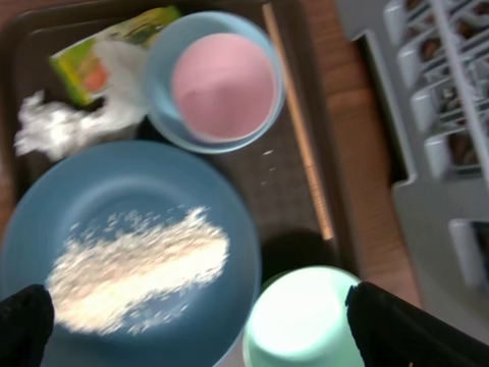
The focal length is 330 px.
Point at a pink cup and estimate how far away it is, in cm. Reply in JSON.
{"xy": [223, 87], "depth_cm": 23.5}
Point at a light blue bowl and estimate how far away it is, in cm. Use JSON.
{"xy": [206, 23], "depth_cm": 28.1}
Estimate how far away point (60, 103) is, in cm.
31.0
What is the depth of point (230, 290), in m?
0.291
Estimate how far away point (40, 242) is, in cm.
27.7
